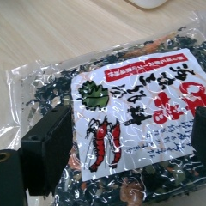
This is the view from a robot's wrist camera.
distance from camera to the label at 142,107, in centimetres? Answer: 15.3 centimetres
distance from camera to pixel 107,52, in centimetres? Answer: 21.1 centimetres
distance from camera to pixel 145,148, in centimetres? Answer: 13.8 centimetres
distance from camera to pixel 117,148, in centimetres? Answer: 14.3 centimetres
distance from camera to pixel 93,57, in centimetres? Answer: 21.1 centimetres
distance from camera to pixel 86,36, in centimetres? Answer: 23.4 centimetres
